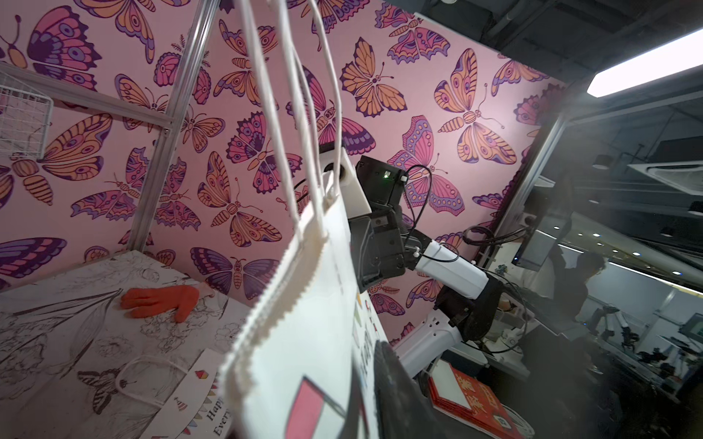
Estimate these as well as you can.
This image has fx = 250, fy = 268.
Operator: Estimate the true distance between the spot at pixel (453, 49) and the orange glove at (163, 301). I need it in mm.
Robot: 989
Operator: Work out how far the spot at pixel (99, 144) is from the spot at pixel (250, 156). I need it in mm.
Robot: 342
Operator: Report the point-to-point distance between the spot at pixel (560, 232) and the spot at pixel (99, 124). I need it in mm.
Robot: 1100
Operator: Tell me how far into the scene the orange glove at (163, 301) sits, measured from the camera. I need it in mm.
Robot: 629
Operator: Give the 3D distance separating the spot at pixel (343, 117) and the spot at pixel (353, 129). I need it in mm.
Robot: 43
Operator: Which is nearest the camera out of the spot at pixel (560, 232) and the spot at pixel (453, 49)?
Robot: spot at pixel (560, 232)
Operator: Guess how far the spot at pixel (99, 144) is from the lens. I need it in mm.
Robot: 589
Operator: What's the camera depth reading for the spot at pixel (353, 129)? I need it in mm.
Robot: 721
